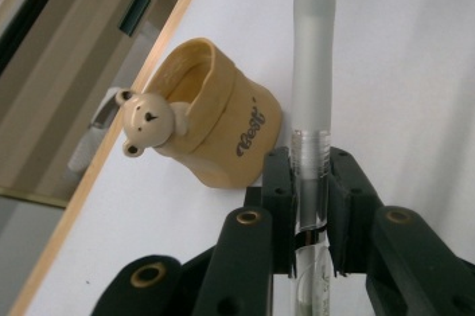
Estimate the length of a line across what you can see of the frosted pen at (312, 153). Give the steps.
Physical span ≈ 1.1 cm
Opposite edges: (291, 153), (328, 154)
Apparent span = √((328 − 291)² + (154 − 153)²) = 37 px
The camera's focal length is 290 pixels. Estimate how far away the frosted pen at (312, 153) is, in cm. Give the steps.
Distance from the camera = focal length × physical span ÷ apparent span = 290 × 1.1 ÷ 37 = 8.6 cm
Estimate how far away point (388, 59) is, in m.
0.195
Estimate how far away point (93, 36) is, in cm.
123.9
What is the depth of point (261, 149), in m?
0.204
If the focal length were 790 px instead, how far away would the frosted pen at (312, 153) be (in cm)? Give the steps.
Distance from the camera = focal length × physical span ÷ apparent span = 790 × 1.1 ÷ 37 = 23.5 cm
